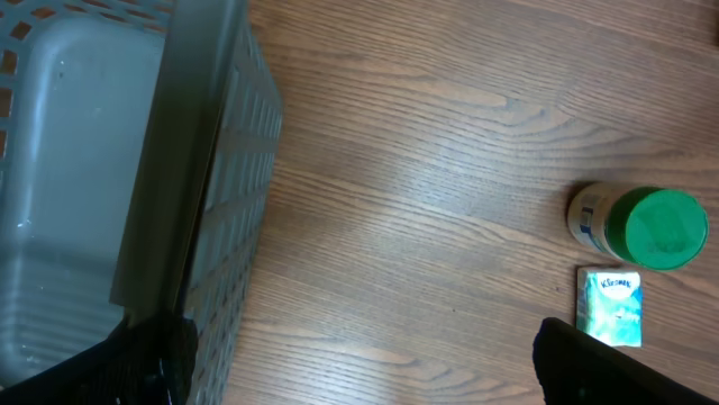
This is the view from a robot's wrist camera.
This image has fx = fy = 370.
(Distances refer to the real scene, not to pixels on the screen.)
<question>How far is the point at <63, 322> from the point at <431, 366>? Reply in plain English.</question>
<answer>The vector from the point at <63, 322> to the point at <431, 366> has a length of 0.386m.</answer>
<question>At what distance from the camera does the point at <431, 366> appear? Reply in plain English.</question>
<answer>In this image, the depth of the point at <431, 366> is roughly 0.392m.</answer>
<question>Please verify whether the lens is less than 0.2m from the point at <321, 253>. Return a boolean.</question>
<answer>False</answer>
<question>What is the distance between the camera and the point at <430, 276>? Reply in plain English.</question>
<answer>Seen from the camera, the point at <430, 276> lies at a depth of 0.380m.</answer>
<question>How far into the scene is the point at <63, 322>, counting from the camera? Reply in plain English.</question>
<answer>Looking through the camera, the point at <63, 322> is about 0.371m away.</answer>
